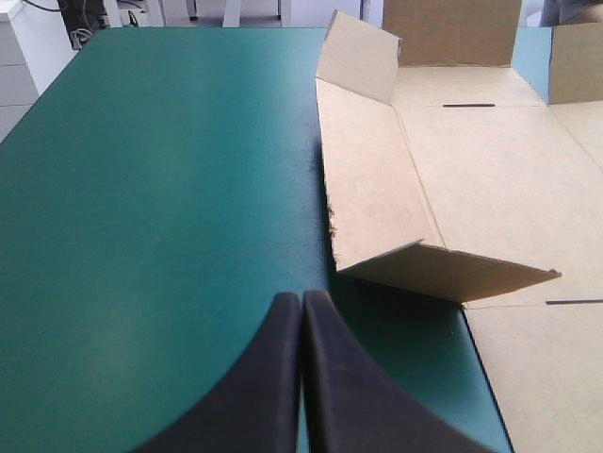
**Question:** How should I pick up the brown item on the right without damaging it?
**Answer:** Hold it gently by a flat panel, and avoid bending it away from its existing creases.

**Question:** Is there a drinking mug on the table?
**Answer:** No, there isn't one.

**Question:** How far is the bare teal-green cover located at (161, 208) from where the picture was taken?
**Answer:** 412 millimeters

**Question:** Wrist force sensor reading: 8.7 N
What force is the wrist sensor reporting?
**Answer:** 8.7 N

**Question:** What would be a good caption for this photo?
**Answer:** An unfolded sheet of brown cardboard with raised flaps lies on a teal-green surface.

